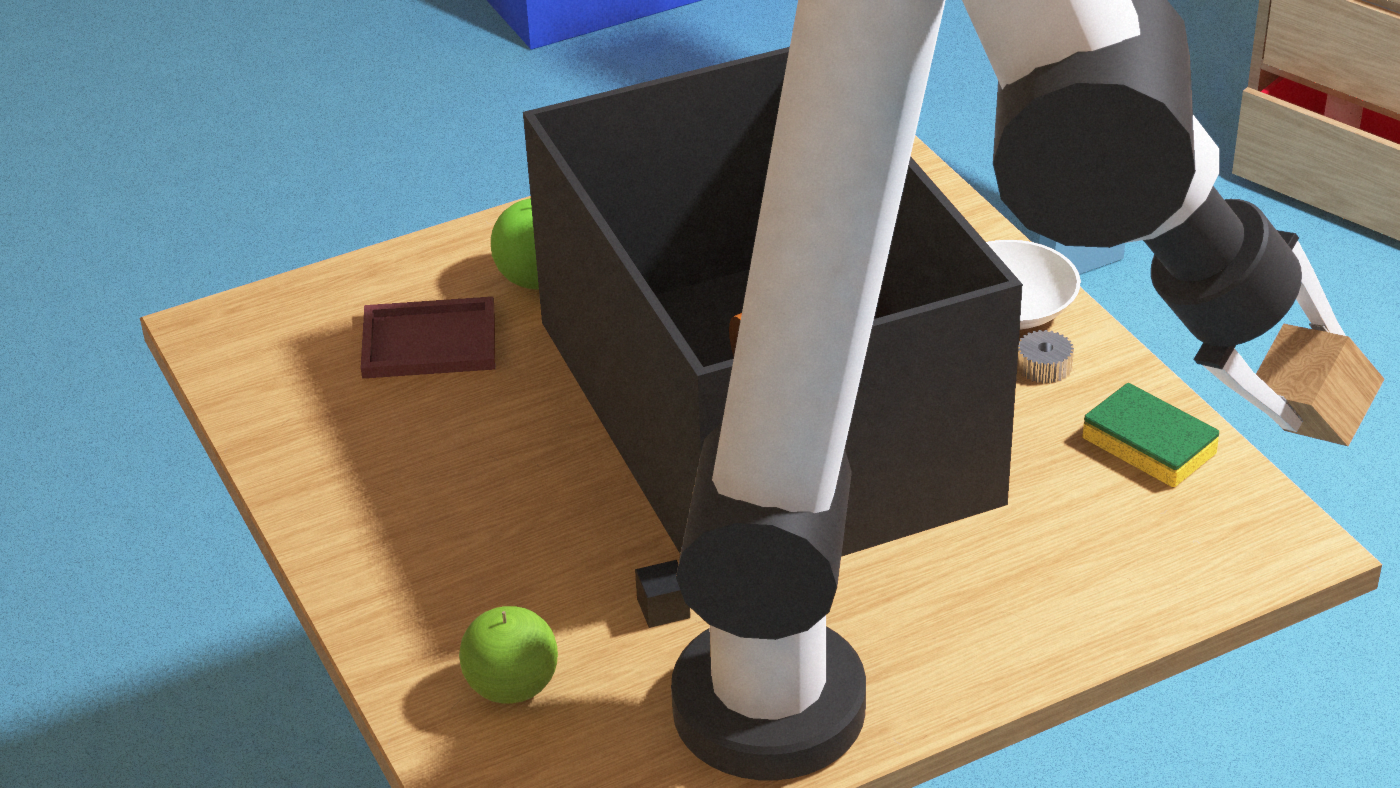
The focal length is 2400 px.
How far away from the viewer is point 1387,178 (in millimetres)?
3390

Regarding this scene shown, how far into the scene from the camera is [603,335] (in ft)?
6.307

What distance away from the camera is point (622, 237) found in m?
2.084

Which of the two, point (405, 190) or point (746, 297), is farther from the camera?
point (405, 190)

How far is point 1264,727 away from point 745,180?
105.3 centimetres

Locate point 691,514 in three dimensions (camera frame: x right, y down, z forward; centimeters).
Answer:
(-0.6, 8.1, 160.3)

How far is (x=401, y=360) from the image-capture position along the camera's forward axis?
206.1 centimetres

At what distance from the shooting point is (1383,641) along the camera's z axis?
9.334 feet

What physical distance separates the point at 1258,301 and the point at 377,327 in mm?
943

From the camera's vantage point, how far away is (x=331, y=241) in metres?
3.542

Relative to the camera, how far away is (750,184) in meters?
2.105

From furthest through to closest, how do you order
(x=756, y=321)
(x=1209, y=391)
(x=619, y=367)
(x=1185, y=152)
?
(x=1209, y=391), (x=619, y=367), (x=756, y=321), (x=1185, y=152)

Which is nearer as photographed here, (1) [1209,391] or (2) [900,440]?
(2) [900,440]

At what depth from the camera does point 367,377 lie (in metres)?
2.062

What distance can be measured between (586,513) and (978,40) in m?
2.183

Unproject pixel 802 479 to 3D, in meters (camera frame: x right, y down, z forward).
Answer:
(0.066, 0.055, 1.551)

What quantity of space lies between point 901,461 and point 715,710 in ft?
0.855
